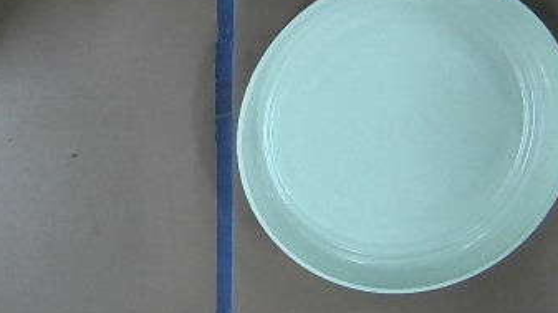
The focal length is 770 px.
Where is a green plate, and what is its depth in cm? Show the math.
Location: (409, 113)
Endpoints: (287, 251), (528, 10)
Size in the image = sqrt((528 - 287)^2 + (251 - 10)^2) = 341 px
Physical size ≈ 20.0 cm
Distance from the camera = focal length * physical size / size in the image = 770 * 20.0 / 341 = 45.2 cm
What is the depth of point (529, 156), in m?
0.467
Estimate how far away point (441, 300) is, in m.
0.507
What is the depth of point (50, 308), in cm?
50.8
